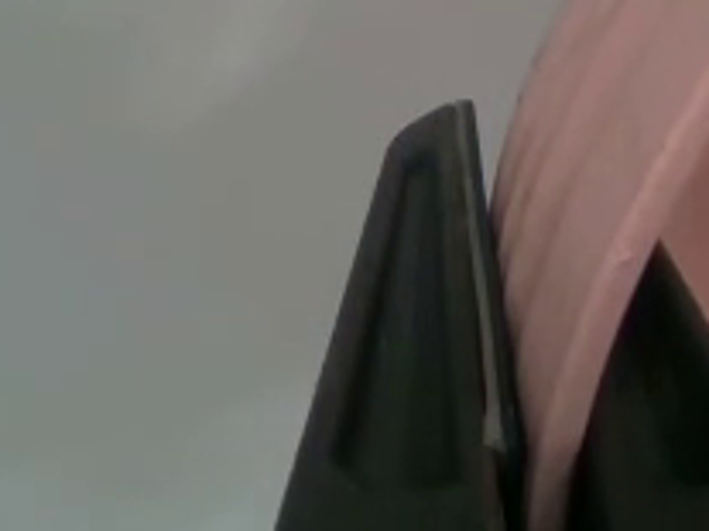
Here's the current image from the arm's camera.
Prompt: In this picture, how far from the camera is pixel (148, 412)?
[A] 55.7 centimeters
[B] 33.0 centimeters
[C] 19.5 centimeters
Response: [C] 19.5 centimeters

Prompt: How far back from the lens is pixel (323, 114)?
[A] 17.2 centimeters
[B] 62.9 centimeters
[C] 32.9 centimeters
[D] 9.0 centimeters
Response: [A] 17.2 centimeters

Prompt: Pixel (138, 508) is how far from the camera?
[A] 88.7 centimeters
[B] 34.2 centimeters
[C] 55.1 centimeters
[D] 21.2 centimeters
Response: [D] 21.2 centimeters

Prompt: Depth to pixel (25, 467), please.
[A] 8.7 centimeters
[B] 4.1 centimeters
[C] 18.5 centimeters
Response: [C] 18.5 centimeters

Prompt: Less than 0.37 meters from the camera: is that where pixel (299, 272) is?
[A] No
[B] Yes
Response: [B] Yes

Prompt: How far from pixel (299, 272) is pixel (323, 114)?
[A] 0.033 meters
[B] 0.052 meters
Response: [A] 0.033 meters

